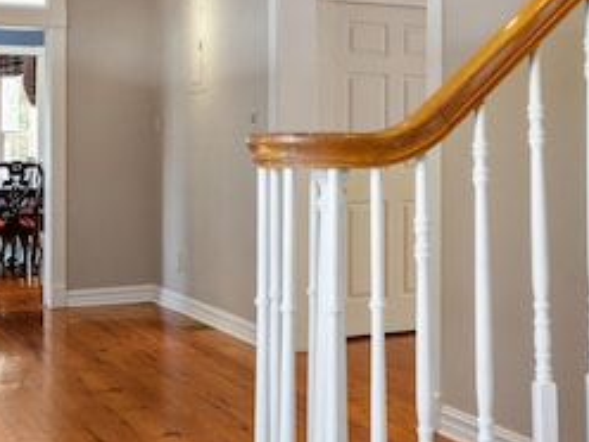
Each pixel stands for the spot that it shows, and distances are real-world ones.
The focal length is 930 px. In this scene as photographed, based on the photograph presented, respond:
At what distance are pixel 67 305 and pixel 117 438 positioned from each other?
294cm

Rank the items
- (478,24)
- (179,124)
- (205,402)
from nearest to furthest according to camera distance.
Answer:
1. (478,24)
2. (205,402)
3. (179,124)

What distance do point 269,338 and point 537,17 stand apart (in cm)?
83

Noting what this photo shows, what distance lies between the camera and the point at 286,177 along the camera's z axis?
1851 mm

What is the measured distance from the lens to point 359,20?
5.36 meters

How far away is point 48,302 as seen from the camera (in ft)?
21.1

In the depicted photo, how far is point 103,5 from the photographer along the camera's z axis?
6.40 meters

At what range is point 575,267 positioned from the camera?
9.97 feet

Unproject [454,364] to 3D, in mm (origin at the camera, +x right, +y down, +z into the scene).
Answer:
(621, 549, 3637)

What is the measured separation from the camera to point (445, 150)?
3.59m

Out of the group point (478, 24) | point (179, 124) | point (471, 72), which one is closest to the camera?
point (471, 72)

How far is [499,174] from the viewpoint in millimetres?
3380

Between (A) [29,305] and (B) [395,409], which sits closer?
(B) [395,409]

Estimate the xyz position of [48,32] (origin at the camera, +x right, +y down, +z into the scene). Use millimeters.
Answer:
(-1684, -1299, 6278)

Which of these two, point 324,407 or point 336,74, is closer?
point 324,407

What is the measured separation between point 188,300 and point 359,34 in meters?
2.07

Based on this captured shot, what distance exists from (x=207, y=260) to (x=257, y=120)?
112cm

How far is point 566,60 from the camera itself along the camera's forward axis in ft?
9.95

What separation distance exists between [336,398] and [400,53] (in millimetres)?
4022

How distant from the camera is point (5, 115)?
1276cm

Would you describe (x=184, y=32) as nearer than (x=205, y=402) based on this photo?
No

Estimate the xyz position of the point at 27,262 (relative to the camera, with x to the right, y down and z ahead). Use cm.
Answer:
(-236, 35, 829)

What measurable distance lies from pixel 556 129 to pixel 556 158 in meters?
0.10
